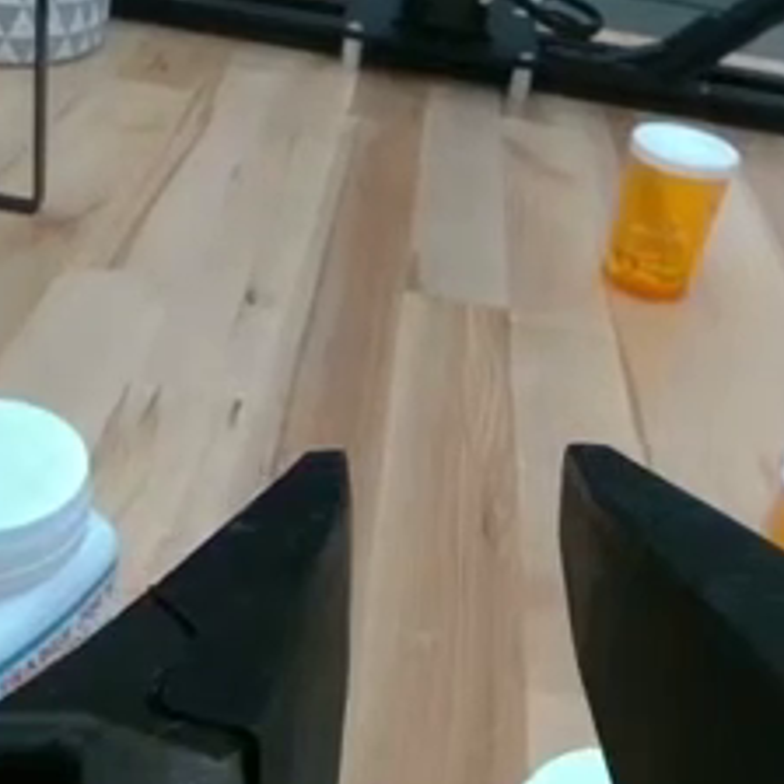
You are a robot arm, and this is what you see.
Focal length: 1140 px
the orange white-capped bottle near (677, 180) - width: 39 mm
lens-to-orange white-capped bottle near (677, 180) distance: 463 mm
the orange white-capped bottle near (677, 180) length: 73 mm
